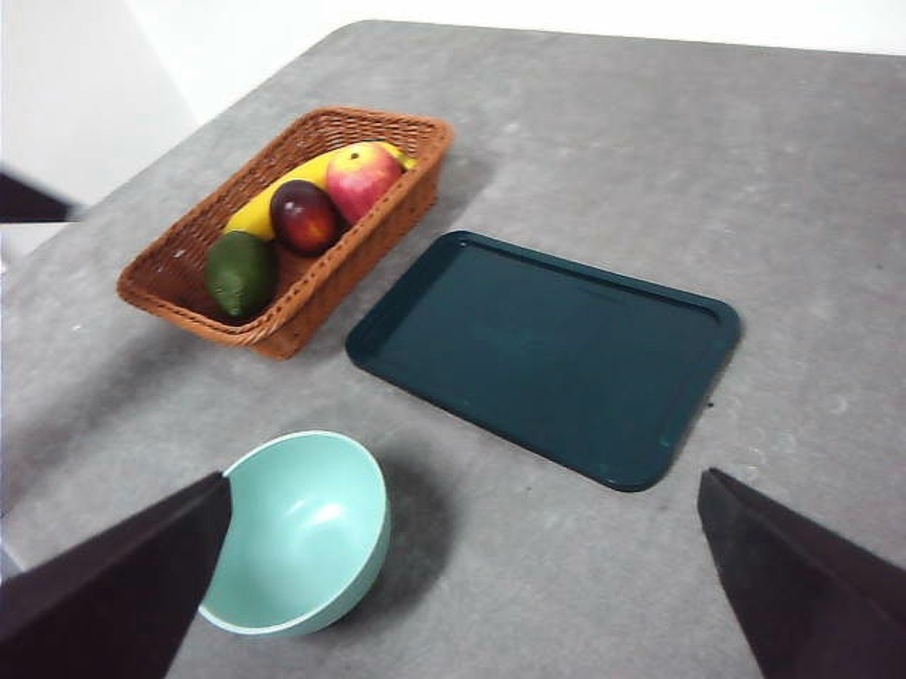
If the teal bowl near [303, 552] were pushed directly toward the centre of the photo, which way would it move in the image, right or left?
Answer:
right
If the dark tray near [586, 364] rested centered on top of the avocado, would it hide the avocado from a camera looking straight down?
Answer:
yes
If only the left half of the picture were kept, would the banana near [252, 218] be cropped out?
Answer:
no
